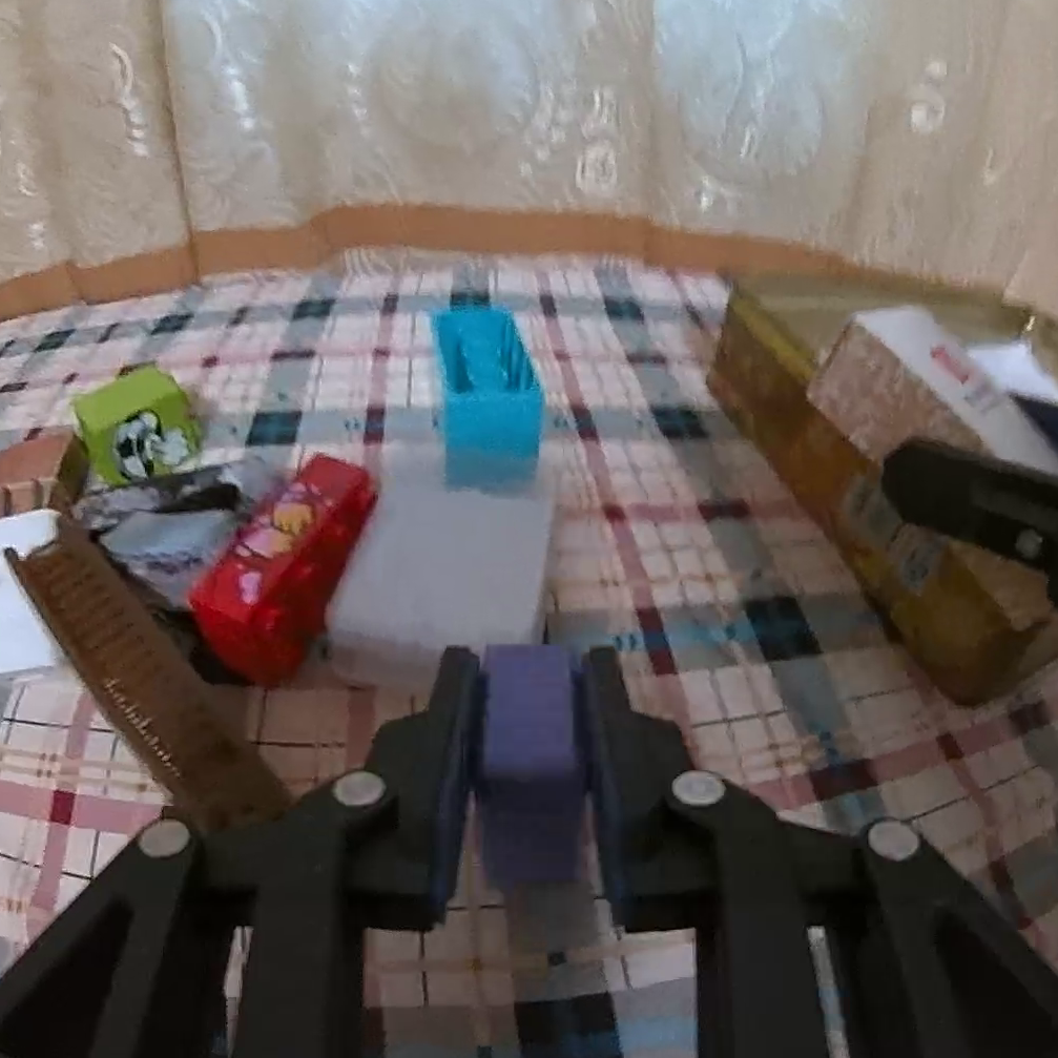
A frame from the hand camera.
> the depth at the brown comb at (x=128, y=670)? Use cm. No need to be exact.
13 cm
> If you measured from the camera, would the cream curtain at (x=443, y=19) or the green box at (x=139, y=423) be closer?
The green box
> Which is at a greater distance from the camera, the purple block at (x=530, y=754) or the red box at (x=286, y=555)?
The red box
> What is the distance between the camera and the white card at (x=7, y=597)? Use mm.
134 mm
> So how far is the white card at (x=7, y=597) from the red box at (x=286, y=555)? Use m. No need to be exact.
0.09 m
